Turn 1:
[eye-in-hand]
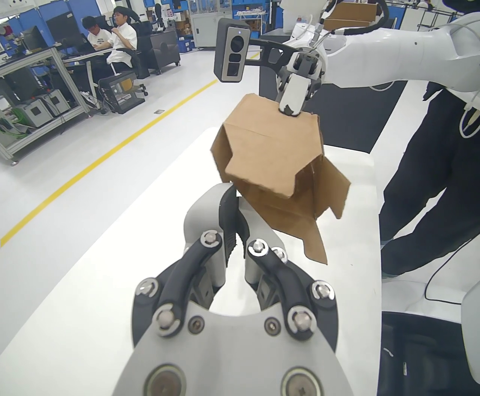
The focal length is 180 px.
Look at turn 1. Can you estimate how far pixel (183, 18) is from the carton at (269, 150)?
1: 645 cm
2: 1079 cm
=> 1
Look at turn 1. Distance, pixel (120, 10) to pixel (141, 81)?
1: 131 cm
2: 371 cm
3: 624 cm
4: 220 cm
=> 1
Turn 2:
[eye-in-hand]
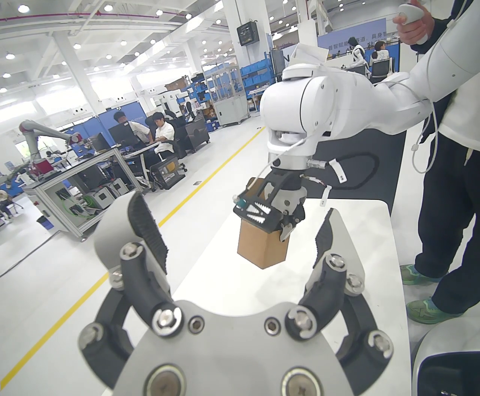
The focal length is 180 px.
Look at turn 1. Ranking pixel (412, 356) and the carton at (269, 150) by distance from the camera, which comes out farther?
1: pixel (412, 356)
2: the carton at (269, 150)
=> 1
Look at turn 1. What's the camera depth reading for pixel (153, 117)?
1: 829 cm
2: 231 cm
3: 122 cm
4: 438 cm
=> 2
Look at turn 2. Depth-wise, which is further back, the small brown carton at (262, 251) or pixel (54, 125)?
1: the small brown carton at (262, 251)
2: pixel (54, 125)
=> 2
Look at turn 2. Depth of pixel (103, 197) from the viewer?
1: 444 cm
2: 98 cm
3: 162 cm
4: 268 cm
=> 4
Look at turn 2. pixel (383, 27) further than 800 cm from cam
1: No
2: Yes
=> 1
